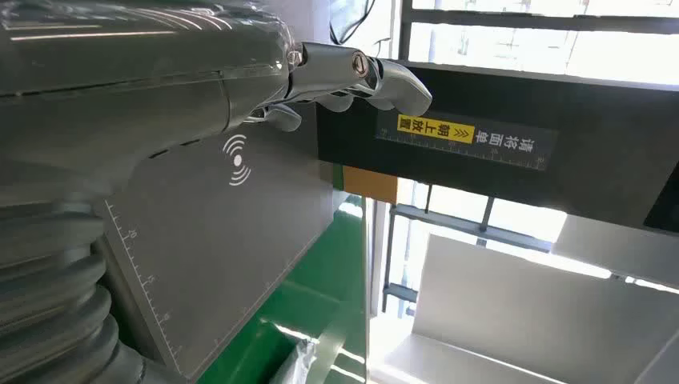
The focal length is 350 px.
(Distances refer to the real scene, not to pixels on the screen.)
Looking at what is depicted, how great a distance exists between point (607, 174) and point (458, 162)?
15.4 centimetres

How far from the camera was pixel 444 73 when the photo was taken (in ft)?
1.28

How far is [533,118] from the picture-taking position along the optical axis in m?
0.37

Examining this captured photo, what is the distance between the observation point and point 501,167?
0.41 meters

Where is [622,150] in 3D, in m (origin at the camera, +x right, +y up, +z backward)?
(0.291, 0.040, -0.352)

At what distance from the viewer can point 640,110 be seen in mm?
332

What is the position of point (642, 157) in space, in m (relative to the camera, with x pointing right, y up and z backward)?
(0.308, 0.033, -0.348)

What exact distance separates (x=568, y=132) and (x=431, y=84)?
15.5 centimetres

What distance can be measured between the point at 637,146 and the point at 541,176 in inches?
3.52

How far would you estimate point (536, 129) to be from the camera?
0.38 meters

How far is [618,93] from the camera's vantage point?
1.093ft

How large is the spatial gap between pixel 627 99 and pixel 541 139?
8.0cm

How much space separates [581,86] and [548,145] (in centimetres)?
6.6

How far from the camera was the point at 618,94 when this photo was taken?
0.33 m

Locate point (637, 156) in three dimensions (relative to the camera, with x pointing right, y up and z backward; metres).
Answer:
(0.304, 0.034, -0.349)

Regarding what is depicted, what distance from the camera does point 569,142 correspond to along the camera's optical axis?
14.47 inches

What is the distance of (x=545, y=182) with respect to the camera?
395mm
